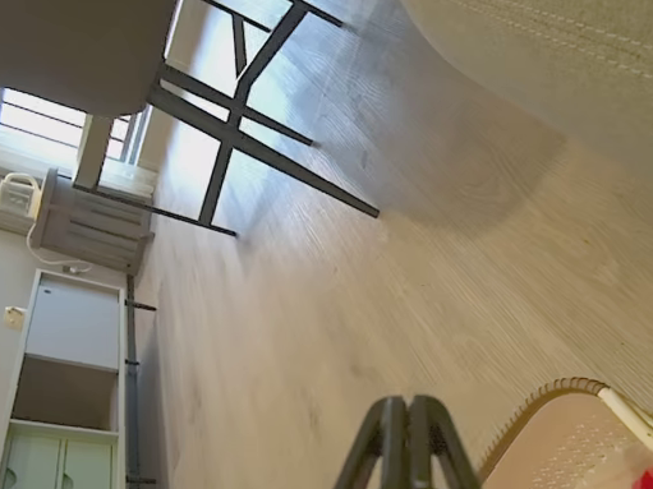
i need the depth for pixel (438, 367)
0.84 m
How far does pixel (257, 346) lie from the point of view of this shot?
1.57 m
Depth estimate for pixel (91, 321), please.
2.59 m
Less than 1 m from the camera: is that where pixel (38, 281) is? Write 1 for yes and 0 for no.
0
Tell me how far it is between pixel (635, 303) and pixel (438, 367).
0.33 m
